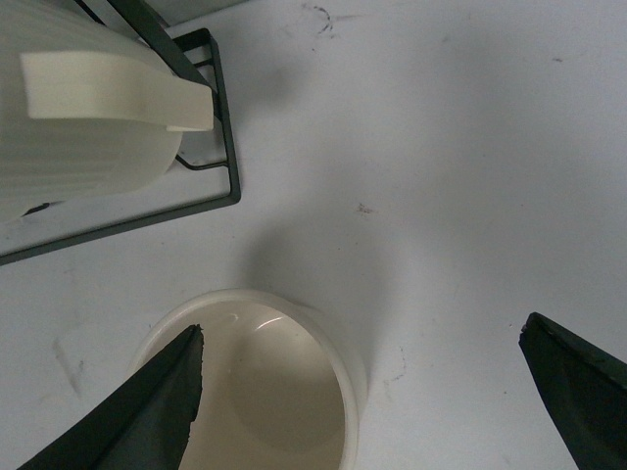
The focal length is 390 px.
Estimate the distance between the camera and pixel (70, 278). [inches]
Answer: 11.2 inches
Compared with pixel (17, 187), is pixel (195, 336) farther from the camera? Answer yes or no.
Answer: no
What's the depth of pixel (413, 204) in this frame? [inches]
Answer: 9.5 inches
Pixel (401, 330) or pixel (16, 148): which one is farther away from the camera?
Answer: pixel (401, 330)
Work out how far pixel (468, 108) is from the camera's viewpoint. [inches]
Answer: 9.7 inches
